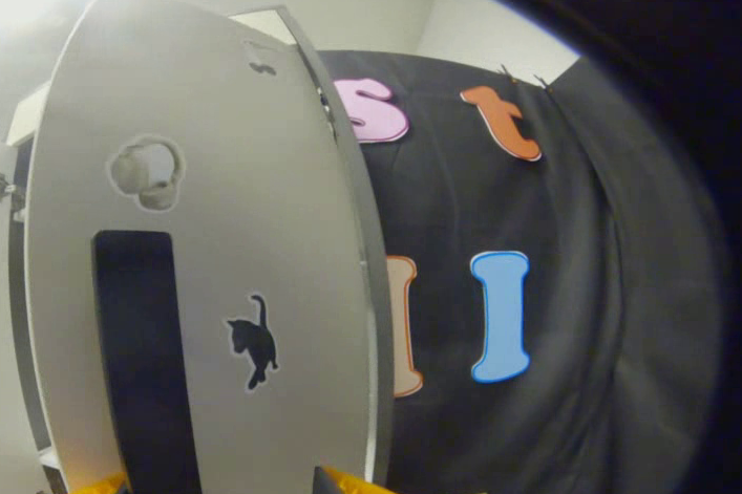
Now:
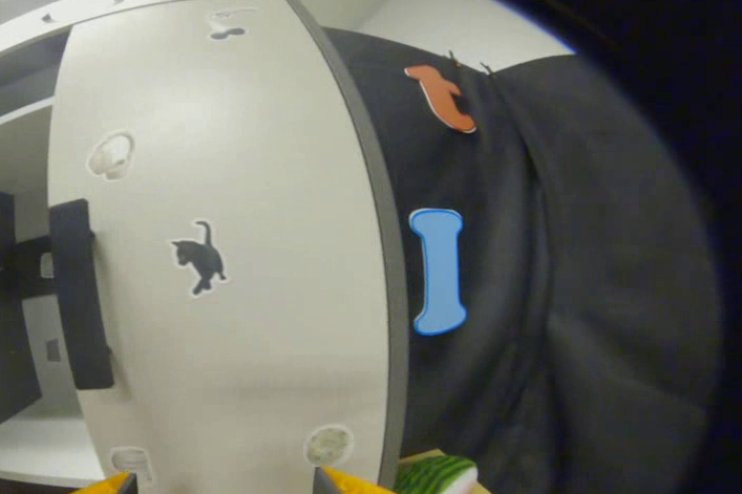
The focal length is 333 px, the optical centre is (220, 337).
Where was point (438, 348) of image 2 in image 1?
[495, 396]
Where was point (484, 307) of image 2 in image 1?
[548, 354]
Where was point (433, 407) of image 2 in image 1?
[487, 455]
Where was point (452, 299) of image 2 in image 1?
[514, 346]
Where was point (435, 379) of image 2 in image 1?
[489, 428]
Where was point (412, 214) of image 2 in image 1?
[474, 258]
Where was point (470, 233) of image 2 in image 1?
[537, 275]
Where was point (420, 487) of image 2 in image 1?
out of view
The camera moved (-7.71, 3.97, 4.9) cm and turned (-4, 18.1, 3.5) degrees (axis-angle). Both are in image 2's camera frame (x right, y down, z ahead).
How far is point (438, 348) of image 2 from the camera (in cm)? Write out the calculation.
In image 1: (495, 396)
Lens distortion: too large to triangulate
Depth by eye ≈ 57.8 cm
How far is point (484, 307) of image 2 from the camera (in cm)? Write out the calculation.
In image 1: (548, 354)
Lens distortion: too large to triangulate
Depth by eye ≈ 54.6 cm
